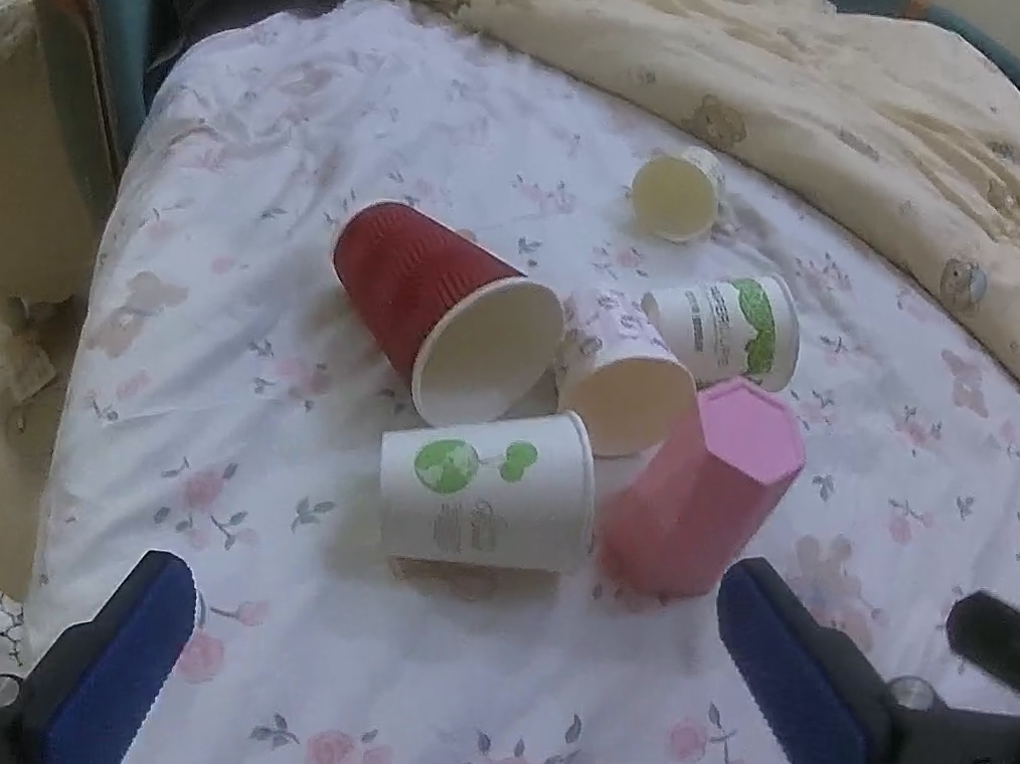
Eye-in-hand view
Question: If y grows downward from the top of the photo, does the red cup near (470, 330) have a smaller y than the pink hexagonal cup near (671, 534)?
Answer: yes

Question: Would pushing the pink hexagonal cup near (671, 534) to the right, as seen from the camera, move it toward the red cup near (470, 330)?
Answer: no

